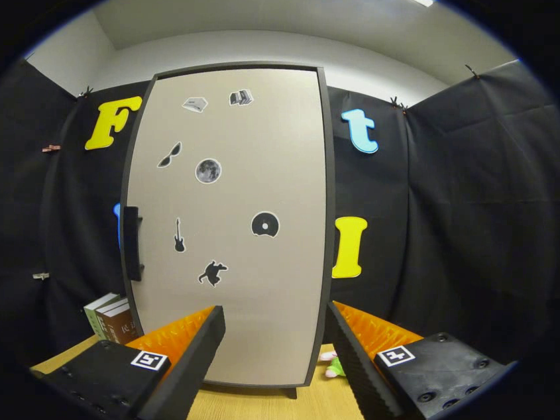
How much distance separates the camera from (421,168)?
898 mm

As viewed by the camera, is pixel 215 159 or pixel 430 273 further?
pixel 430 273

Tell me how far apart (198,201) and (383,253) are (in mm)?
887

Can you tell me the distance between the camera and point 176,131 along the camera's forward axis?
1.105ft

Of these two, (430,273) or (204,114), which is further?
(430,273)

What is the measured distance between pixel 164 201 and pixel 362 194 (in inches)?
32.09

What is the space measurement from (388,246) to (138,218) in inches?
38.85

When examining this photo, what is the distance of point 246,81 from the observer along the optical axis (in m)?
0.344

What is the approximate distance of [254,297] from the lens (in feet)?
1.094

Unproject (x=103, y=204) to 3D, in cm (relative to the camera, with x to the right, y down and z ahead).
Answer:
(-73.5, -3.6, 69.1)

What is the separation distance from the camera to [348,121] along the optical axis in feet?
3.037

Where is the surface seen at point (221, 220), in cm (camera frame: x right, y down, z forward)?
(-9.2, 1.9, 33.5)

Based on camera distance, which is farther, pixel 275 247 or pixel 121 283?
pixel 121 283

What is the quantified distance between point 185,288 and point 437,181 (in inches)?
40.99

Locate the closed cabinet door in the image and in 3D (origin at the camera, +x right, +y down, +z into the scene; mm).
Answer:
(235, 222), at (-70, 23, 336)

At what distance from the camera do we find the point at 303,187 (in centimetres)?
34.0

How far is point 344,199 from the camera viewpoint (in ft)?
2.979

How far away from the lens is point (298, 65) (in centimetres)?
34.5
